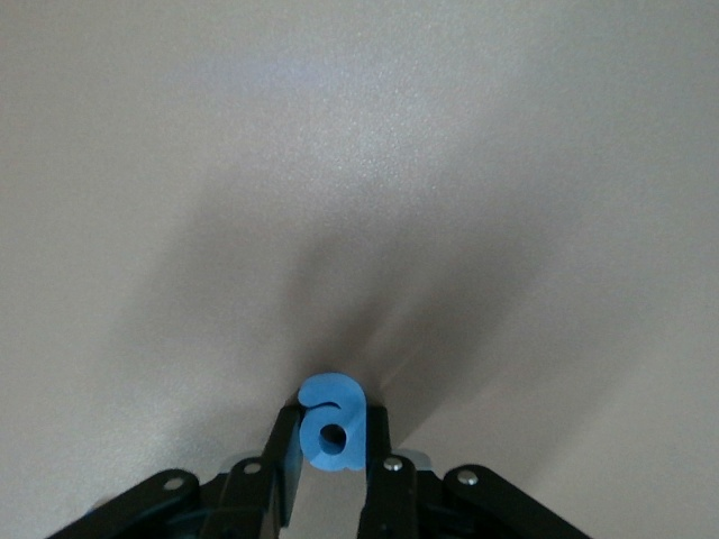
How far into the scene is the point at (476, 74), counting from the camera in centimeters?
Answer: 14.3 centimetres, roughly.
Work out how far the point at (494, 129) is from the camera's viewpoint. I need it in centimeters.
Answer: Roughly 14.6 centimetres from the viewpoint.
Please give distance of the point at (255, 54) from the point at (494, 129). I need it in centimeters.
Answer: About 8.4 centimetres apart.
